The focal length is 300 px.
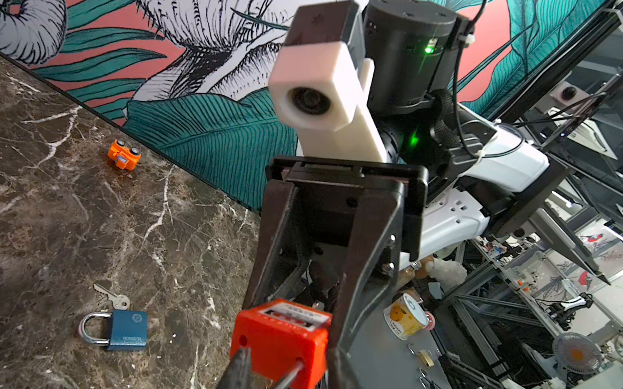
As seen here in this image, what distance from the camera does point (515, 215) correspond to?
1.372 ft

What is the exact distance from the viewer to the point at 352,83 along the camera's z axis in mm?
131

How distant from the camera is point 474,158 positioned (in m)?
0.280

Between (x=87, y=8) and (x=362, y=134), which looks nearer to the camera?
(x=362, y=134)

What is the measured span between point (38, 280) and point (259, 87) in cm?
45.9

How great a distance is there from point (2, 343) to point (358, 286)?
0.977ft

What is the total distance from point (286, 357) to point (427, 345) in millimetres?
776

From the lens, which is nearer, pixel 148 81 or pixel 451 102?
pixel 451 102

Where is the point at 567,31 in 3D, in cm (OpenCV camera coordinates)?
(50.6, -30.4, 64.5)

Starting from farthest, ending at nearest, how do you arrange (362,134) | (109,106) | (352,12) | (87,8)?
(109,106), (87,8), (362,134), (352,12)

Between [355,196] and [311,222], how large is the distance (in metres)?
0.039

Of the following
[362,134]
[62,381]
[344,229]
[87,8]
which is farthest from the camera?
[87,8]

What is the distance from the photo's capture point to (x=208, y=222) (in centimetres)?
51.7

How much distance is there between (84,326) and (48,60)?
1.655 ft

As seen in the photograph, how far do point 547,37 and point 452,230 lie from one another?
1.575 feet

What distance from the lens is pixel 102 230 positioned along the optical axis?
0.359m

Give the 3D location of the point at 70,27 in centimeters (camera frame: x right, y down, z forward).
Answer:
(-42.7, -27.7, 49.7)

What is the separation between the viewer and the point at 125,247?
0.368 m

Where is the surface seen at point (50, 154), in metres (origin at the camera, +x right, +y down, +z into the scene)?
(-0.354, -0.050, 0.379)

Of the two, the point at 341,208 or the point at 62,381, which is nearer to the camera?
the point at 341,208

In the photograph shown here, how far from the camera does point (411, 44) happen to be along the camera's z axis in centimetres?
19.6

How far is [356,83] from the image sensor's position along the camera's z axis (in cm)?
13.5

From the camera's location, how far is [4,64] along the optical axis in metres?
0.424
